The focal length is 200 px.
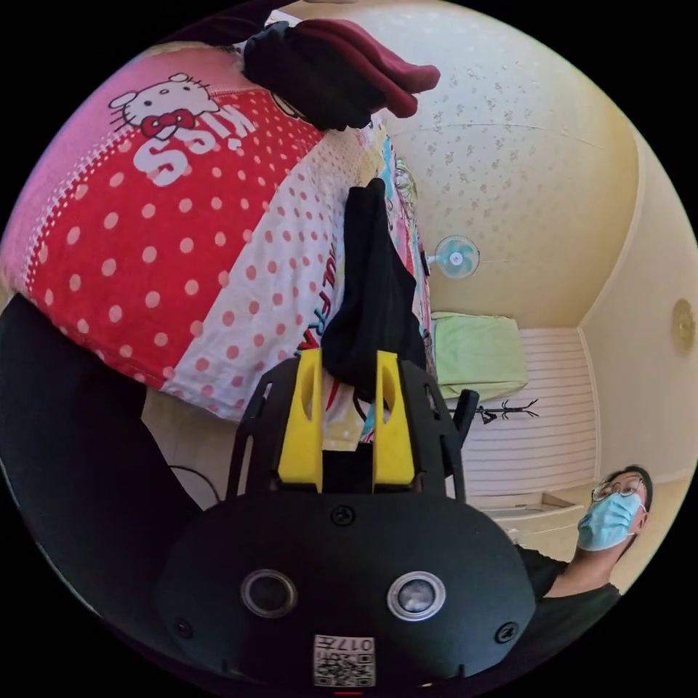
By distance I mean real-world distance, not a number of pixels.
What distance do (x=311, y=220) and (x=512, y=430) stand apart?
2671mm

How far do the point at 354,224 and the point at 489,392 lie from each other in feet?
7.62

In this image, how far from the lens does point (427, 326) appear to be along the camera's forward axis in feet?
4.12

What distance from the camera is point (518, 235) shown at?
116.6cm

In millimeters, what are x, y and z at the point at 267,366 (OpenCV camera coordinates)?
(-57, 7, 132)

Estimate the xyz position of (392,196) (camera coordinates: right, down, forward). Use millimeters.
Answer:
(148, -583, 605)

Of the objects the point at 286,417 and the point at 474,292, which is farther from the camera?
the point at 474,292

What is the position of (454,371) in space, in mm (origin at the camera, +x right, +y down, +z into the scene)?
(1094, 156, 2030)

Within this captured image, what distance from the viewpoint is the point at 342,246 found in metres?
0.21

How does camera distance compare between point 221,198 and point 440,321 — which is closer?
point 221,198

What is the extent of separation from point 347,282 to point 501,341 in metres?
2.45

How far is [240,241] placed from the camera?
9.5 cm

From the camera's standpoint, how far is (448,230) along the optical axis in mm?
1360

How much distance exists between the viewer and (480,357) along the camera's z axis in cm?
198.5

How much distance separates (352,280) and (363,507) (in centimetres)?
19.7

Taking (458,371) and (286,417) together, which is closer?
(286,417)

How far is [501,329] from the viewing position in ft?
6.58

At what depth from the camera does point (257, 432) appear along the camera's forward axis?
0.07 m

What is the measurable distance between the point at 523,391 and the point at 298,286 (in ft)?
8.91

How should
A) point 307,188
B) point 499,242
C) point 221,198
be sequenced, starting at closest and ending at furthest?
point 221,198 → point 307,188 → point 499,242

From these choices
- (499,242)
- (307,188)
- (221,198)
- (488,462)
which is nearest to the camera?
(221,198)

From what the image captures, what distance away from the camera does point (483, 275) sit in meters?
1.66

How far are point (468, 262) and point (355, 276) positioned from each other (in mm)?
1514
